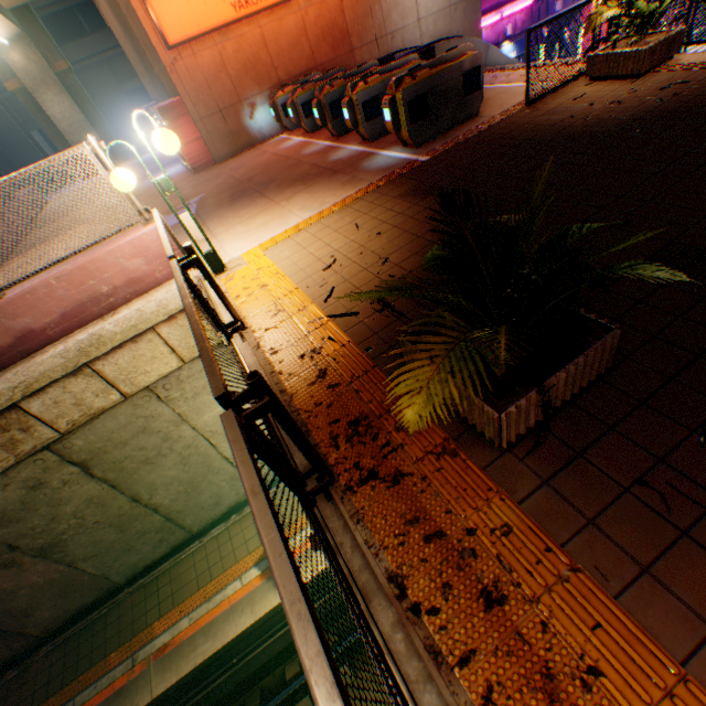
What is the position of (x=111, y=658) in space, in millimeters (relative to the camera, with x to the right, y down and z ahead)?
(-5537, 7007, 8109)

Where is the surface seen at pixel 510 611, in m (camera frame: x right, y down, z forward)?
(0.81, 1.33, 1.81)

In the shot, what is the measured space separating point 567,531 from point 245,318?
3.98 m

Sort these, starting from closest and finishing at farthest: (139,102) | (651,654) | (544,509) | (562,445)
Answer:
(651,654) → (544,509) → (562,445) → (139,102)

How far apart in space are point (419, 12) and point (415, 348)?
55.5ft

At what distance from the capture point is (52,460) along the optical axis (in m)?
6.56

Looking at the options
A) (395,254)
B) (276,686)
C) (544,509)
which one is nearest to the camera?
(544,509)

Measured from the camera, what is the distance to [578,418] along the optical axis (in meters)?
2.41

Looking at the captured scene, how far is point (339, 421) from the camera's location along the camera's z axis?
298cm

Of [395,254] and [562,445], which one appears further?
[395,254]

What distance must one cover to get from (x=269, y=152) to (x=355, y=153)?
4341mm

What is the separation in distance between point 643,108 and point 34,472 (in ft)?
39.3

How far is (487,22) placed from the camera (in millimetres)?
18344

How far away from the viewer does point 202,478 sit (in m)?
8.52

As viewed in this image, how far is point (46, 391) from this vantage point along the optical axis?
19.3 ft

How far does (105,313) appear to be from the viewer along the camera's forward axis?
590 cm

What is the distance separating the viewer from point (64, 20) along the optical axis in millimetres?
25172

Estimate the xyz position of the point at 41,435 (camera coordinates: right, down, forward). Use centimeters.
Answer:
(-546, 144, 618)

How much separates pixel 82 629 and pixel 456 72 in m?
15.2

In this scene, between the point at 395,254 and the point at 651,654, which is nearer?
the point at 651,654

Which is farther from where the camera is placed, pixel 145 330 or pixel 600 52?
pixel 600 52

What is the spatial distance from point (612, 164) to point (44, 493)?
10857 mm

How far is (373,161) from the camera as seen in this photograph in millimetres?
7547
